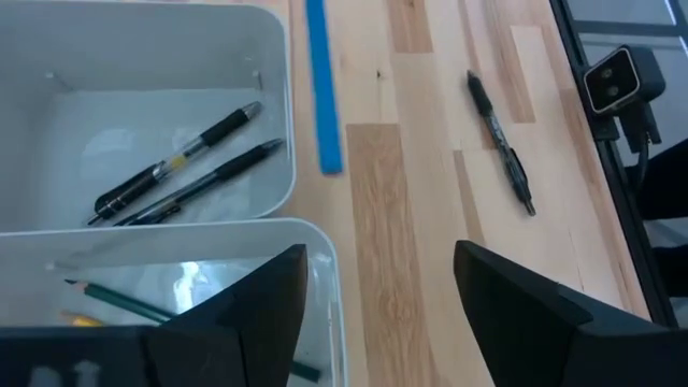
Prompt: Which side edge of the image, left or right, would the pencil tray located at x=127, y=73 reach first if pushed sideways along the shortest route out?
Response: left

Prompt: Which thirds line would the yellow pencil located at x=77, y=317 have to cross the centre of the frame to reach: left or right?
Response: right

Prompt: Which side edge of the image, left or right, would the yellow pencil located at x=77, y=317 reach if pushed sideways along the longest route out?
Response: right

